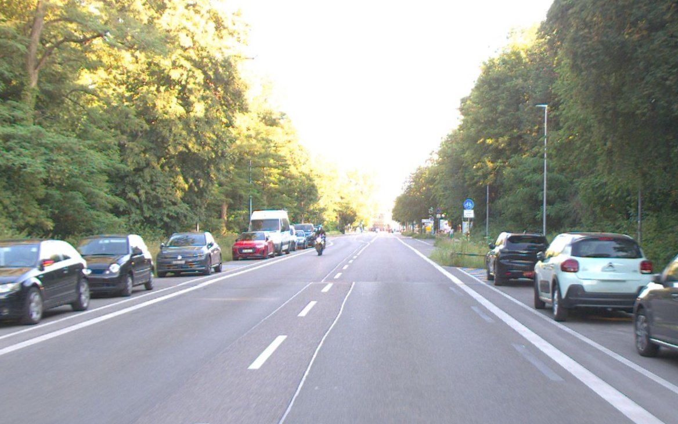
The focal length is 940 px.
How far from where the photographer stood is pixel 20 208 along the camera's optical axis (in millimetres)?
37615

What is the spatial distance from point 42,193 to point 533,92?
41.0 m

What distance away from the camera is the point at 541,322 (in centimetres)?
1536

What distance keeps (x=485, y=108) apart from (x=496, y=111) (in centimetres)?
100

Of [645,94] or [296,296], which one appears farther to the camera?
[645,94]

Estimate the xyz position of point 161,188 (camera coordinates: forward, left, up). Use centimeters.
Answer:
(5544, 1030, 131)

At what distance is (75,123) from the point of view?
43.2 m

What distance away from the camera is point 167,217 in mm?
56308

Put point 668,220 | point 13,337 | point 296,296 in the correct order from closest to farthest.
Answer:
point 13,337
point 296,296
point 668,220

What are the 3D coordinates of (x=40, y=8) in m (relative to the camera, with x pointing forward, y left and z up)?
(37.52, 11.55, 7.55)

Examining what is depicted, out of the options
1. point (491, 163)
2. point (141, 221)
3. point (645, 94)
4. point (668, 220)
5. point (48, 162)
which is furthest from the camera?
point (491, 163)

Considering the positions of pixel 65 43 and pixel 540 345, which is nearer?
pixel 540 345

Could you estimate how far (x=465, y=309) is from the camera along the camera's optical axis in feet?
57.6

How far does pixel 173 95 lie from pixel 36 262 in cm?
3843

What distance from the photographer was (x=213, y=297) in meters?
21.2

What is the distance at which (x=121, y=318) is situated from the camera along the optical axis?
16985 millimetres

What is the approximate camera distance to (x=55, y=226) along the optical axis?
41693 mm

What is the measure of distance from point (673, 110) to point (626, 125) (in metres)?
2.50

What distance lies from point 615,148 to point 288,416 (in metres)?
20.0

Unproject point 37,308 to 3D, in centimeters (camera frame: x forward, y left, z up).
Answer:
(1639, 513, -157)

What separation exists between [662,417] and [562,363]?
10.0ft

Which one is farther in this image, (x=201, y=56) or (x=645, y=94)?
(x=201, y=56)

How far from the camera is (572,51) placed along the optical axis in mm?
25582
